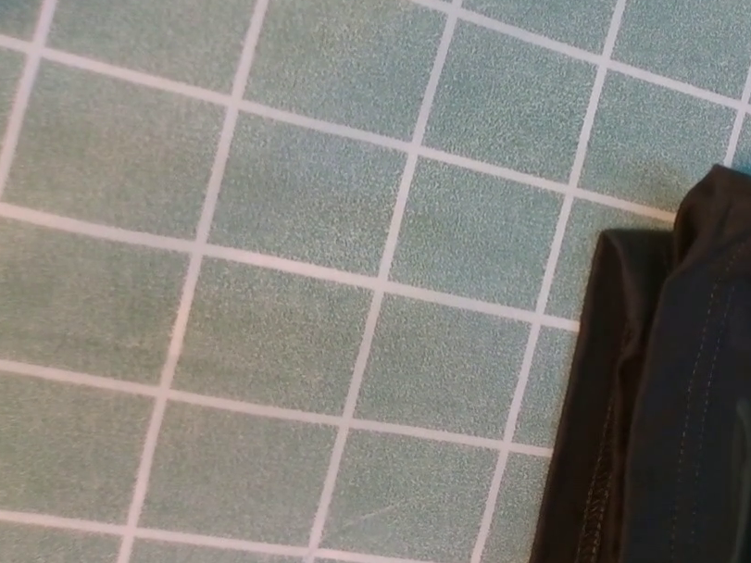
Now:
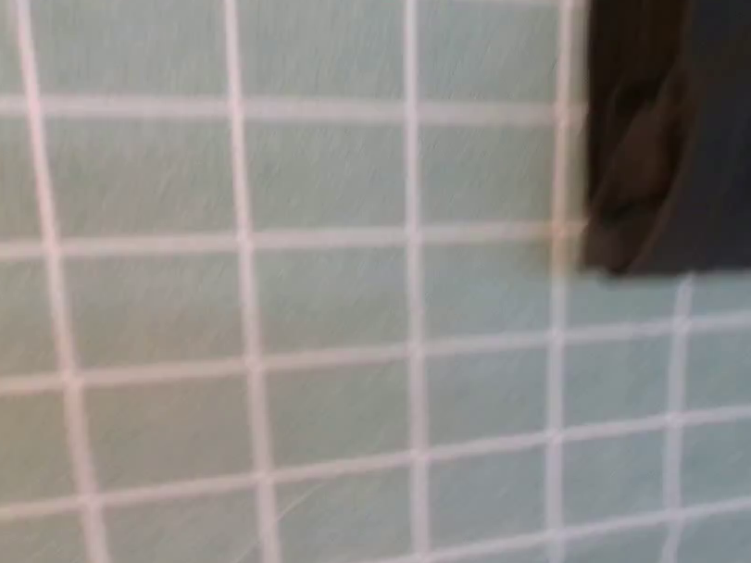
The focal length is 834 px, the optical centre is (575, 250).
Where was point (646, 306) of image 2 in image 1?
out of view
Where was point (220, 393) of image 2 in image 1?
out of view
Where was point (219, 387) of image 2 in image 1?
out of view
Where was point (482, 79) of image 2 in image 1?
out of view
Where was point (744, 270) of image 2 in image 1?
out of view
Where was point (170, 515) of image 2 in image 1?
out of view
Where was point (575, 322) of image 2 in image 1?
out of view
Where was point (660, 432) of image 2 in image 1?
out of view
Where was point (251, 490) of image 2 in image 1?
out of view
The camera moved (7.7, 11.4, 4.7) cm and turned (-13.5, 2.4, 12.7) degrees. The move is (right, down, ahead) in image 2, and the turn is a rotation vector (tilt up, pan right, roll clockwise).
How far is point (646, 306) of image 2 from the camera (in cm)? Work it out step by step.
Same point in image 1: out of view, so can't triangulate
Depth ~ 29.3 cm
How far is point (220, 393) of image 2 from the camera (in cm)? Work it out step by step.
Same point in image 1: out of view, so can't triangulate
Depth ~ 24.9 cm
